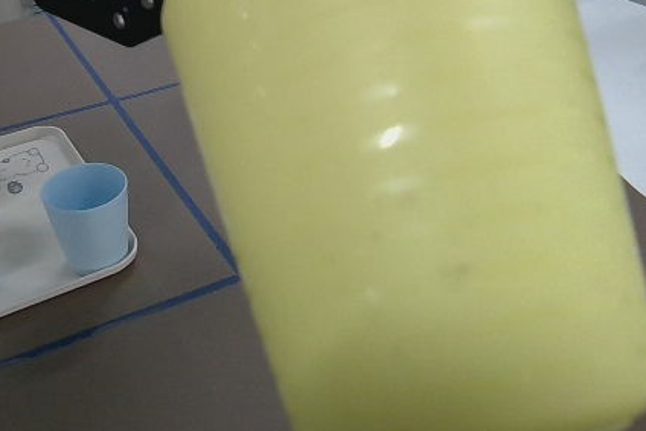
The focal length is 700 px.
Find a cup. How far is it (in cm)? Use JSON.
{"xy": [427, 166], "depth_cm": 12.4}
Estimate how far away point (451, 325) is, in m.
0.120
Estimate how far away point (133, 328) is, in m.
0.594
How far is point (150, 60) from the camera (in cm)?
106.5
